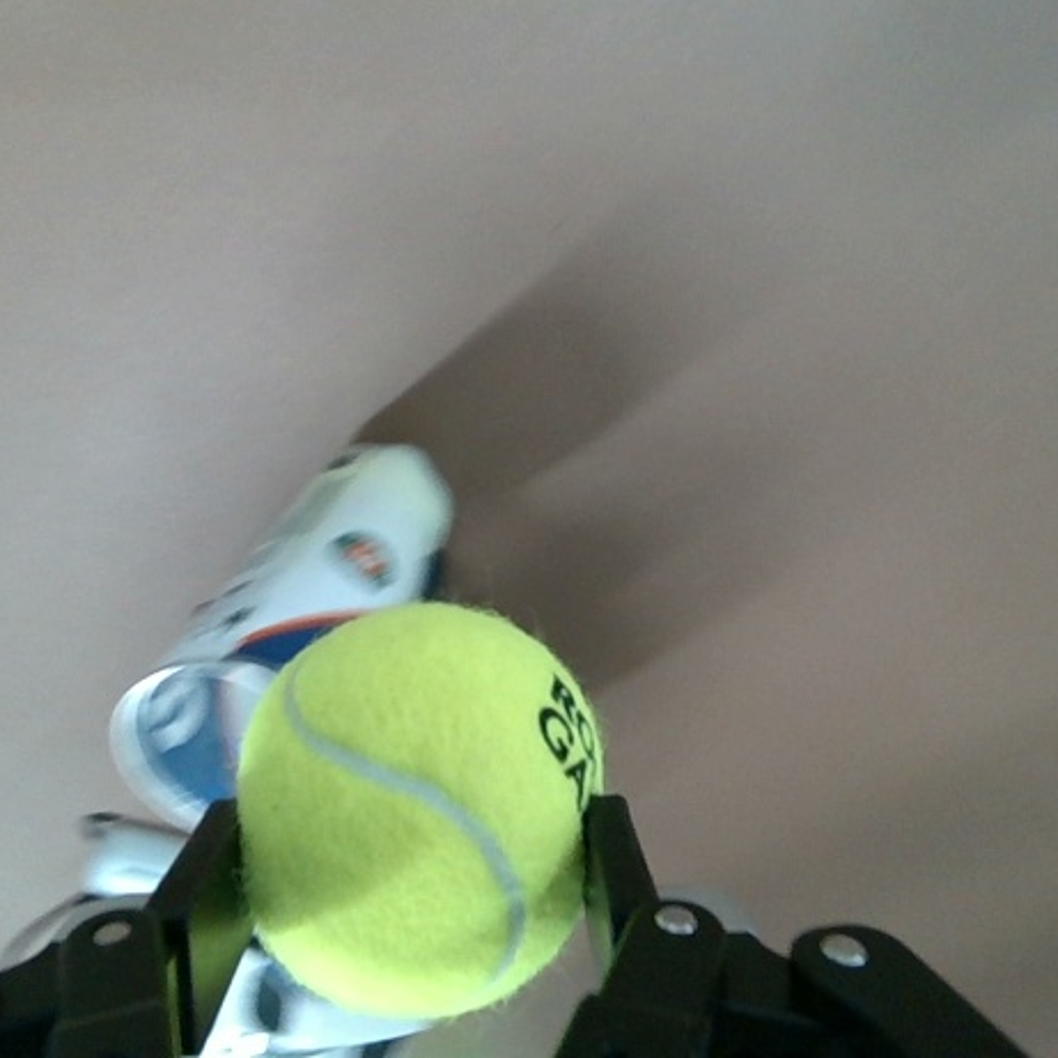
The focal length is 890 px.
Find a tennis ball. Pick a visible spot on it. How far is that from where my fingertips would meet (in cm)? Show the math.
Where the fingertips would meet: at (417, 834), depth ~ 16.4 cm
Tennis ball: at (421, 758), depth ~ 12.4 cm
Ahead = object depth - fingertip depth = 12.4 - 16.4 = -4.0 cm
Right of the fingertips ~ 0.3 cm
Down from the fingertips ~ -2.5 cm
Distance = sqrt(ahead**2 + right**2 + down**2) = sqrt((-4.0)**2 + 0.3**2 + (-2.5)**2) = 4.7 cm
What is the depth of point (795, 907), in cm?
59.1
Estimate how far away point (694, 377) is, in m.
0.43
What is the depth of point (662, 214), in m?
0.40
